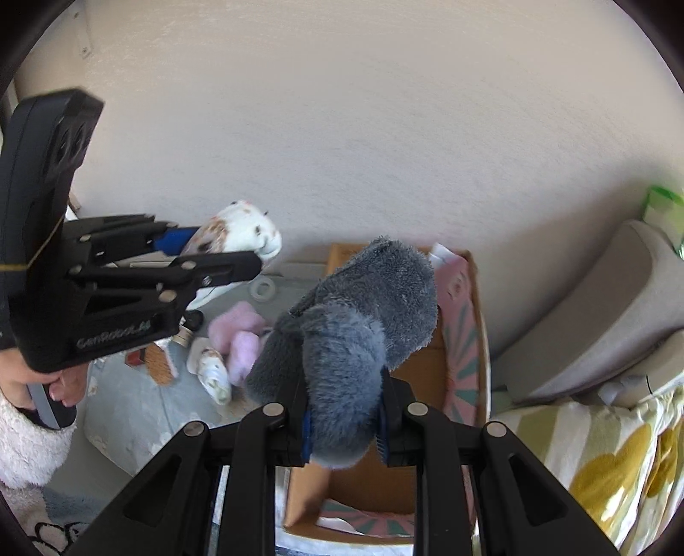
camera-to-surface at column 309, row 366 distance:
0.09 metres
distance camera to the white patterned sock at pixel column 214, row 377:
0.32 metres
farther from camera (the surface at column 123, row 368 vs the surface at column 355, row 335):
The surface at column 123, row 368
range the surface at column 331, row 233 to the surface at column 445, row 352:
0.22 metres
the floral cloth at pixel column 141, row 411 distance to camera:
0.30 metres
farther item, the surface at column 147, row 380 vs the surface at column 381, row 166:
The surface at column 147, row 380
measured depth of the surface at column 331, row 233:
0.35 metres
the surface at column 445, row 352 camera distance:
0.31 metres
